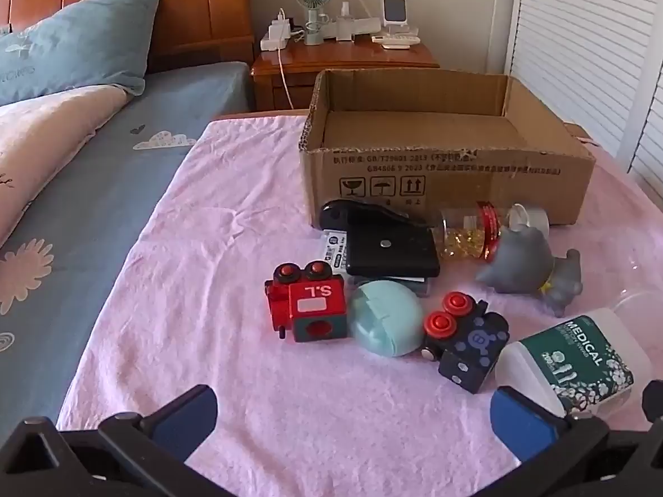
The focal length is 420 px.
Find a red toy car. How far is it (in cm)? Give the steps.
Location: (307, 301)
Edges: (269, 305), (344, 297)
Span in pixels = sqrt((344 - 269)^2 + (305 - 297)^2) = 75 px
Actual span ≈ 5.0 cm
Distance = focal length * actual span / span in pixels = 420 * 5.0 / 75 = 28.0 cm
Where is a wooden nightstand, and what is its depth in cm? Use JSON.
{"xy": [301, 61], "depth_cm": 94.3}
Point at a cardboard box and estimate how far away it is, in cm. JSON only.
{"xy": [373, 157], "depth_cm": 30.7}
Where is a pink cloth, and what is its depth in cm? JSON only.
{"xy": [326, 421], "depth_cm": 23.7}
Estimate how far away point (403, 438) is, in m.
0.229
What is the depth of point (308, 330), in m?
0.269
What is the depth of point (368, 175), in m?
0.320
